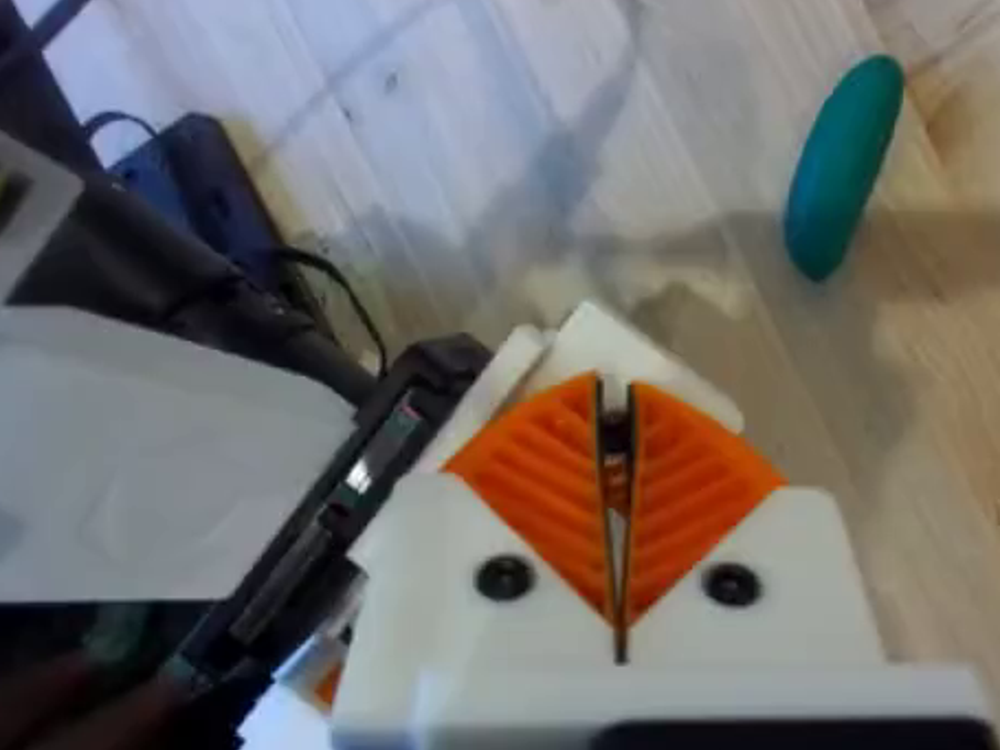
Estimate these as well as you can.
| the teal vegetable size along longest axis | 3.6 inches. |
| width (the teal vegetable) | 1.3 inches. |
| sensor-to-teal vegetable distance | 12.5 inches. |
